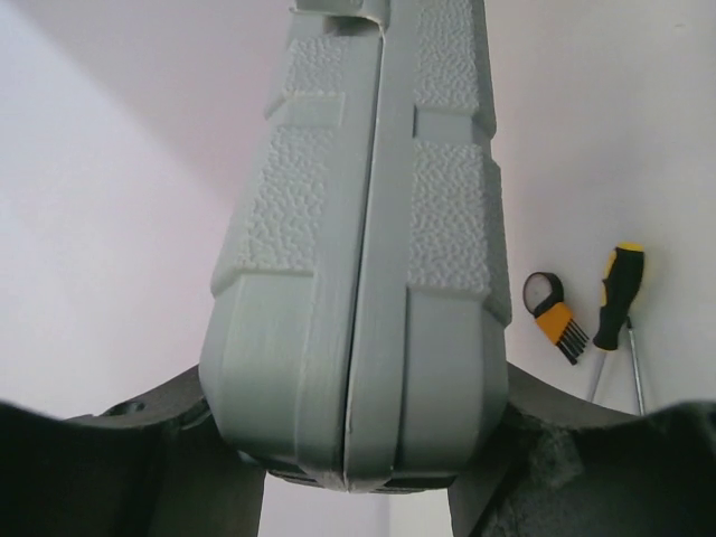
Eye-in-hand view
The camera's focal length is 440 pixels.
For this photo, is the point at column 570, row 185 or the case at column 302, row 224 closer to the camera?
case at column 302, row 224

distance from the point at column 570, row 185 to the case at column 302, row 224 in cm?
38.1

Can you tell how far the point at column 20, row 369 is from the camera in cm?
60.5

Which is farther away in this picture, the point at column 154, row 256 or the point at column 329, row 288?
point at column 154, row 256

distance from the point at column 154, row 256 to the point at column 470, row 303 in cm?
69.3

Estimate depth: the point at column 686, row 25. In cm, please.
29.6

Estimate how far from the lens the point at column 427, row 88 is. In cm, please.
8.0

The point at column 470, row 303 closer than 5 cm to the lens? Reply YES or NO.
NO.

